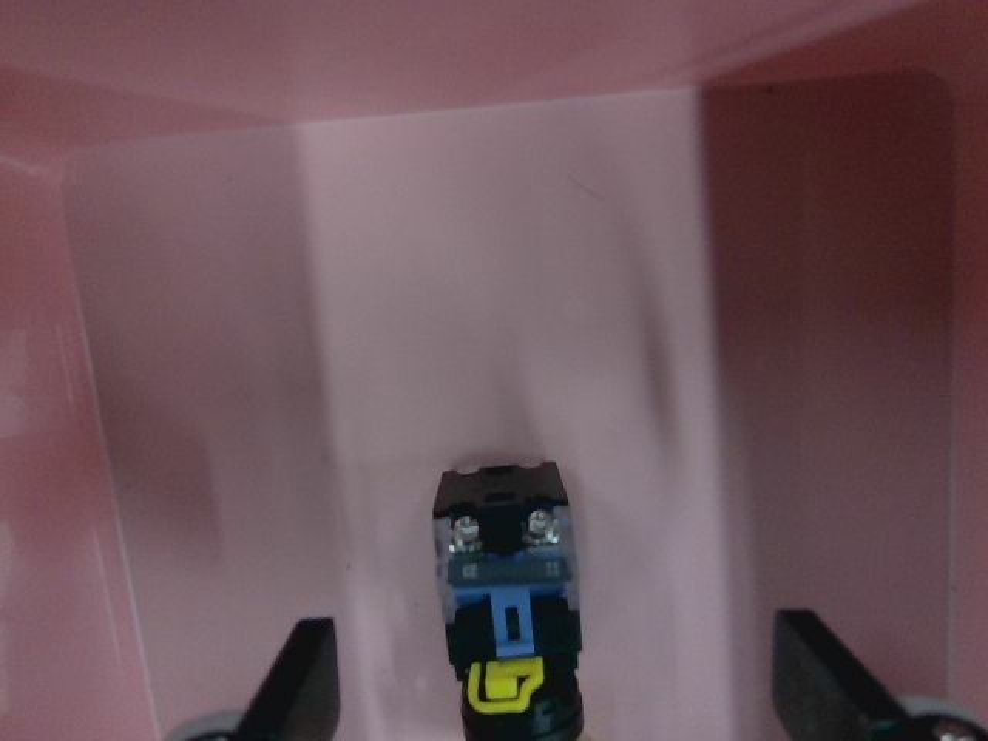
Lining the jaws up with the button at pixel (502, 595) requires a translation of 1.1 centimeters left and 1.1 centimeters up.
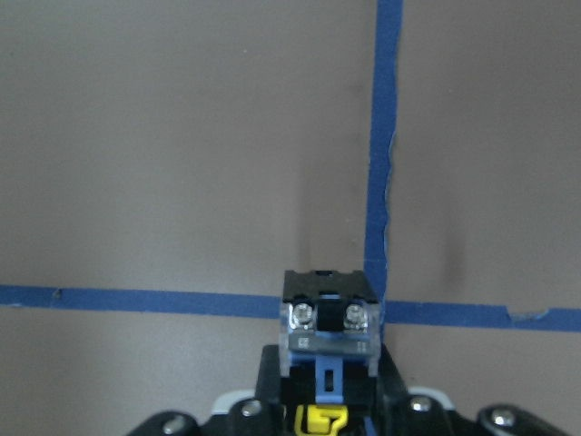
Lining the jaws up with the blue tape cross at pixel (404, 312) requires a translation of 3.5 centimeters right and 1.7 centimeters up.
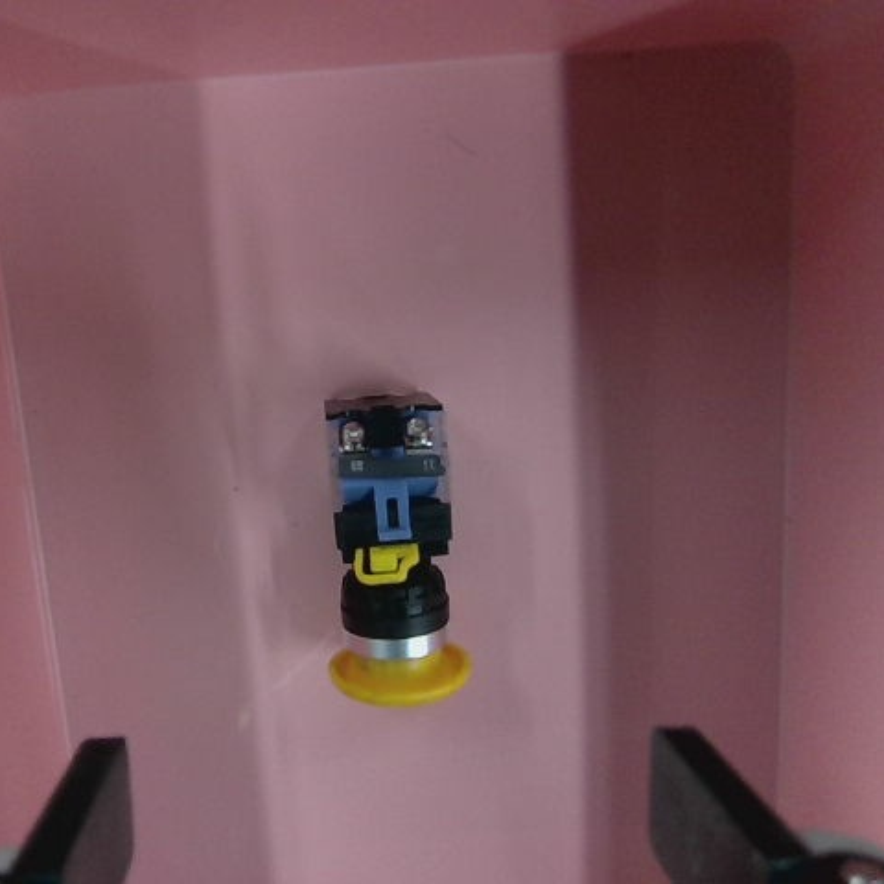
Lining the jaws up with the button at pixel (400, 562) requires a translation of 0.7 centimeters right and 2.3 centimeters up.
